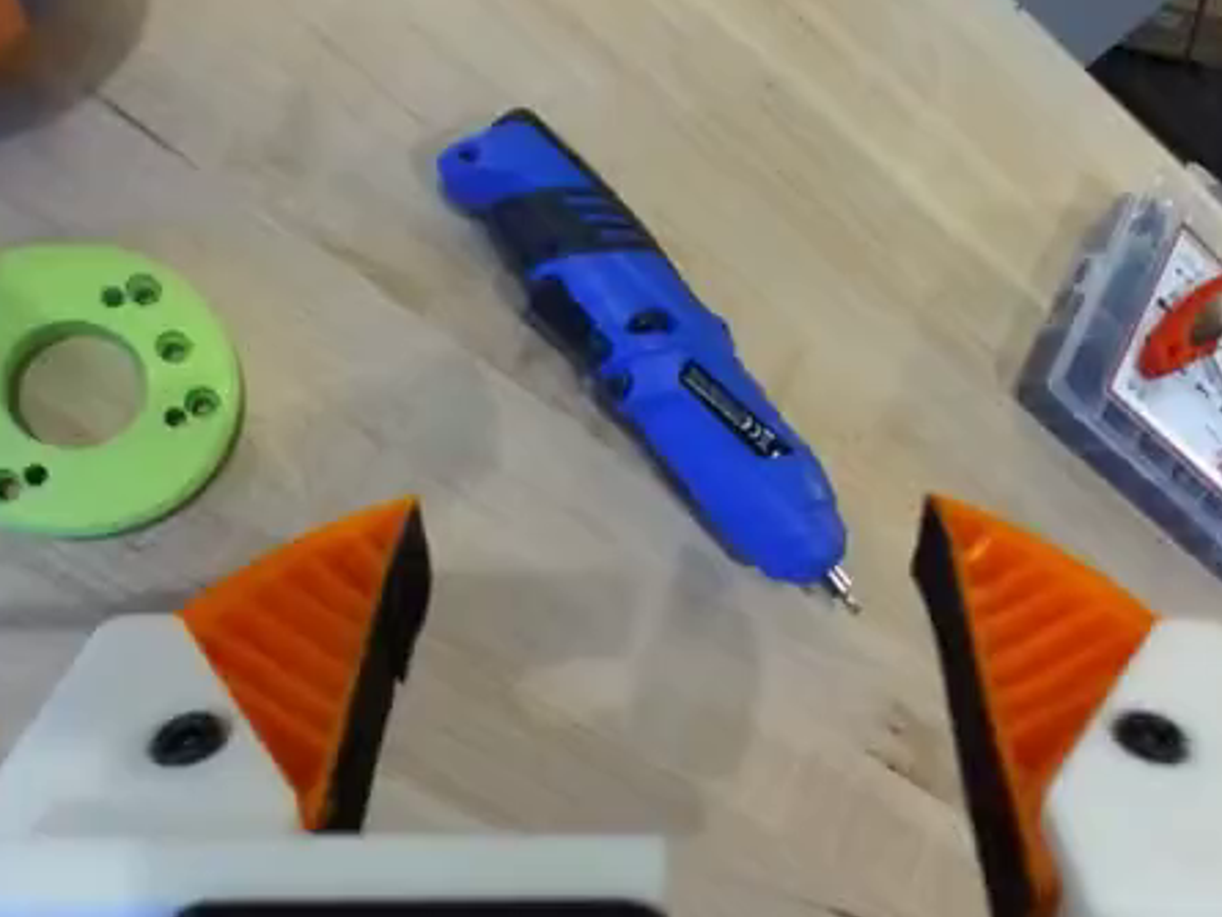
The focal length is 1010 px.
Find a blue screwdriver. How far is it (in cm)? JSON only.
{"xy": [646, 344], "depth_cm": 35.2}
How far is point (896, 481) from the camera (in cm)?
43.5
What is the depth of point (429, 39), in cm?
37.6
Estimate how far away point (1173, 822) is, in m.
0.105
